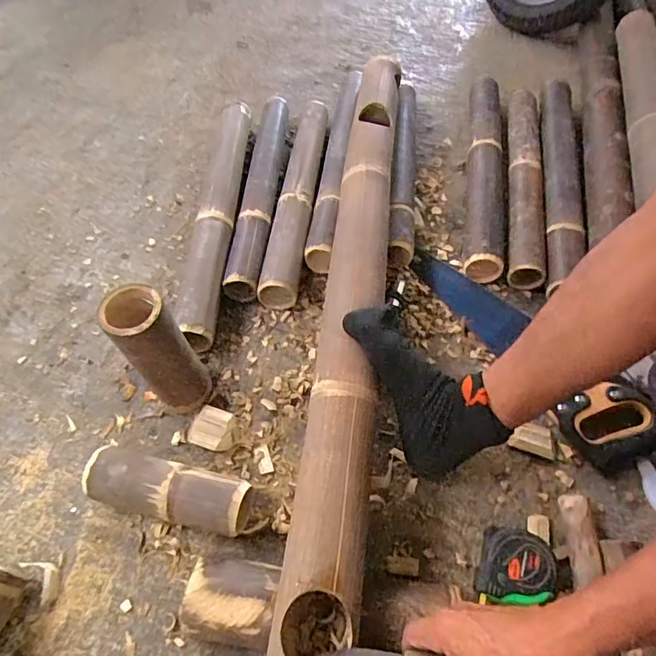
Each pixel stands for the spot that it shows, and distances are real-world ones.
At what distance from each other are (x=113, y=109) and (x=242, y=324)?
0.70 meters

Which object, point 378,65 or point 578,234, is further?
point 378,65

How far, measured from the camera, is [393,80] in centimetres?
96.7

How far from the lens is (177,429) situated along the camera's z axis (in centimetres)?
67.2

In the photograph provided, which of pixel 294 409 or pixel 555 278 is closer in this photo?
pixel 294 409

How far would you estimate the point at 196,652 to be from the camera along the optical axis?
1.696ft

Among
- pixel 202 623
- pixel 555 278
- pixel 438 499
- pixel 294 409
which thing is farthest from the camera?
pixel 555 278

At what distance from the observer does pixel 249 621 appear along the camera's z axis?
1.605 ft

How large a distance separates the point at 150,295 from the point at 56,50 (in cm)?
110.8

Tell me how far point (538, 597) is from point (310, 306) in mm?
490

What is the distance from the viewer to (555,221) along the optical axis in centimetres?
80.7

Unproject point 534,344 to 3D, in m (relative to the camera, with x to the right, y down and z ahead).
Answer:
(0.212, 0.017, 0.501)

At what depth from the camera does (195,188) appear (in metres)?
0.96

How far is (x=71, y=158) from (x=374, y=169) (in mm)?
649

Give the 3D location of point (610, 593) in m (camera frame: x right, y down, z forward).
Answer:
(0.192, 0.181, 0.332)

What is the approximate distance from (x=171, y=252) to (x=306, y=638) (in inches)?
24.94

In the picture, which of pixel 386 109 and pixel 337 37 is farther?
pixel 337 37

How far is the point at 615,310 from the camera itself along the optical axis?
0.45m

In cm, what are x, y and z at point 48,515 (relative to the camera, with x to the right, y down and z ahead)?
(-34.6, 23.3, 60.6)

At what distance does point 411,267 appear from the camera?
813 mm

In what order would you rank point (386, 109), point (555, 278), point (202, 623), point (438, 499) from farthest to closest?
point (386, 109) → point (555, 278) → point (438, 499) → point (202, 623)

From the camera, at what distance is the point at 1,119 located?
107.2cm

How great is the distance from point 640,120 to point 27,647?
1.15m
